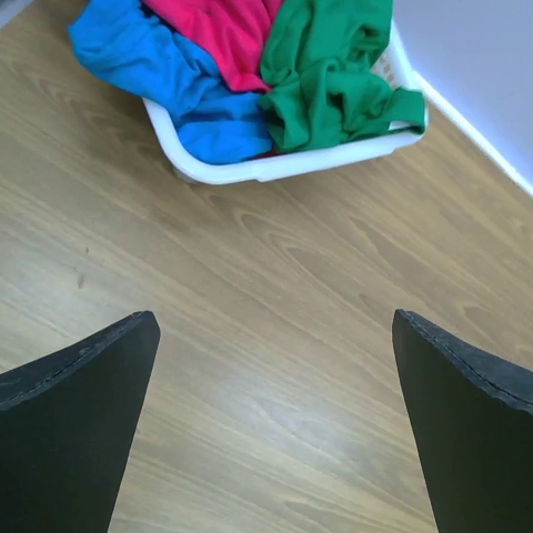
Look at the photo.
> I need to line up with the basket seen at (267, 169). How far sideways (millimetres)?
12mm left.
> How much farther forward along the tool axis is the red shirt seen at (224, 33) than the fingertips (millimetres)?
259mm.
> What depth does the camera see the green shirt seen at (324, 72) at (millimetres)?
334mm.
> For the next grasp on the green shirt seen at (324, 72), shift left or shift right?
Right.
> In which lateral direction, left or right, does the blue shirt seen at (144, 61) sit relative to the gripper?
Left.
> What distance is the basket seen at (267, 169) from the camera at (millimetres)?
325mm.
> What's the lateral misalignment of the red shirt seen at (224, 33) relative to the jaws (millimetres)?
43mm left.
